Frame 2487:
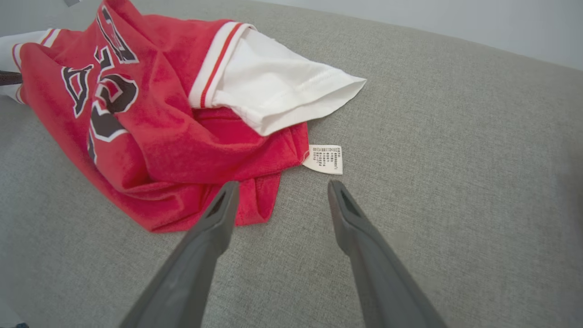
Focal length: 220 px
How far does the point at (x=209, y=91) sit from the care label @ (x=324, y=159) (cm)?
9.1 cm

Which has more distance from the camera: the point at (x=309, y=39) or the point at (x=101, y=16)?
the point at (x=309, y=39)

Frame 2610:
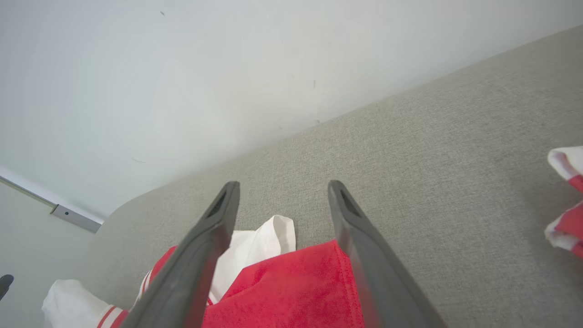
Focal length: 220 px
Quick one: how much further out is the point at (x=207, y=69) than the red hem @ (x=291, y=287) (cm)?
28.1 cm

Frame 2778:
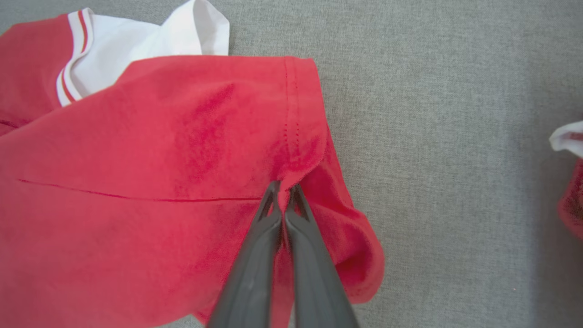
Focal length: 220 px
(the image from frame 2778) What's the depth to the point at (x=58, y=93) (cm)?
13.6 cm

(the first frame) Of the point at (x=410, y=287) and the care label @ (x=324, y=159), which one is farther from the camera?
the care label @ (x=324, y=159)

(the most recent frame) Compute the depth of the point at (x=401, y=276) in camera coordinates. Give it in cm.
12.2 cm

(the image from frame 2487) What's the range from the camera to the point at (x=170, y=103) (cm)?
13.2 cm

